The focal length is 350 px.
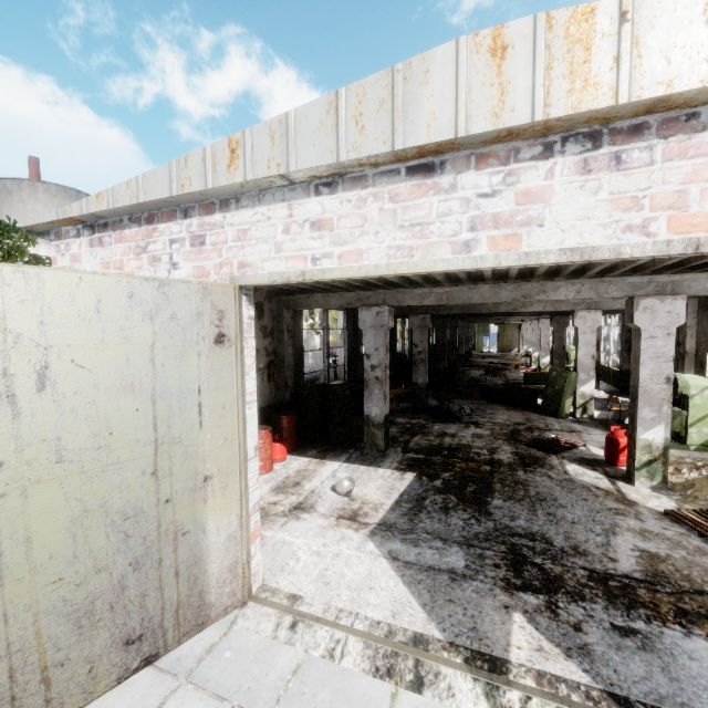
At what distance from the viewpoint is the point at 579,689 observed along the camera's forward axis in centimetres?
327

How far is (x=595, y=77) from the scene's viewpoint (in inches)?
99.7

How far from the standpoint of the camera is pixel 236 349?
162 inches

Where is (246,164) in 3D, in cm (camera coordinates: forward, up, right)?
(369, 198, -112)

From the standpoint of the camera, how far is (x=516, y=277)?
28.3 feet

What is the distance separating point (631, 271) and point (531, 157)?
6.71 m

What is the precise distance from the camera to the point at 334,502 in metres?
6.85

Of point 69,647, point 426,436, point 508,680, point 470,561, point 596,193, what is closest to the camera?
point 596,193

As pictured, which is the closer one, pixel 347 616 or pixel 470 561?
pixel 347 616

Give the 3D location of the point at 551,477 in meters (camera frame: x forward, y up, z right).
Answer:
(7.90, -2.75, 4.41)

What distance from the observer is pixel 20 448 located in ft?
9.09

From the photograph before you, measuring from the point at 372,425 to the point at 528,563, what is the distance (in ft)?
16.4

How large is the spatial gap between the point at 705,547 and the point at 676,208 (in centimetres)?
566

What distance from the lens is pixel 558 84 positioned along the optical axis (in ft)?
8.60

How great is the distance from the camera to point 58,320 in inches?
115

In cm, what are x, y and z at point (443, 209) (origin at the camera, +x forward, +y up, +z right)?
(322, 131, 81)

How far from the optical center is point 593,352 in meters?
12.6

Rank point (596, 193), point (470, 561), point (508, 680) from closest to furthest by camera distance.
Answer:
point (596, 193) < point (508, 680) < point (470, 561)

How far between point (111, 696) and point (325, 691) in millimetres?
2032

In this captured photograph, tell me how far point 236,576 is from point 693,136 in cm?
595

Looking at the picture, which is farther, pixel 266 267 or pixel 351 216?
pixel 266 267

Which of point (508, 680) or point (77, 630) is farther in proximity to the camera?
point (508, 680)

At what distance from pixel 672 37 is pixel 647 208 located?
3.50ft
